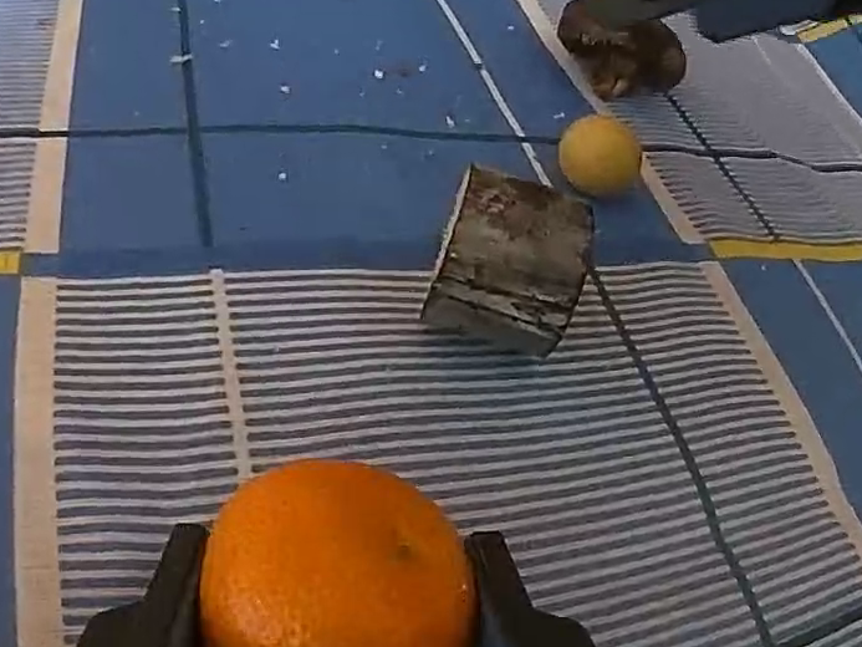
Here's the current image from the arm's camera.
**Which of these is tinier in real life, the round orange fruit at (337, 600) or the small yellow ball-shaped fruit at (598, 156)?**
small yellow ball-shaped fruit

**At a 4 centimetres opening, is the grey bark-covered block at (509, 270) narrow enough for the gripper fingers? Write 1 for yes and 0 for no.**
1

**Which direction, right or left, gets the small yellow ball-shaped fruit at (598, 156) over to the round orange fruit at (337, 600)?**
left

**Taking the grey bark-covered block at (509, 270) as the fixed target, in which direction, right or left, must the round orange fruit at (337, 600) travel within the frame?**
right

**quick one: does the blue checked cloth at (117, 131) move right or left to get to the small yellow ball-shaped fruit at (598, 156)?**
right

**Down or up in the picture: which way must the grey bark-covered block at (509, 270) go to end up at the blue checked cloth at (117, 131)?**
up

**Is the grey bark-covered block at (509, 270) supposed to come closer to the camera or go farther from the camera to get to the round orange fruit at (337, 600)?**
closer

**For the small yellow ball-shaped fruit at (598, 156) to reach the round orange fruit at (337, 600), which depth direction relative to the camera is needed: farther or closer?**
closer

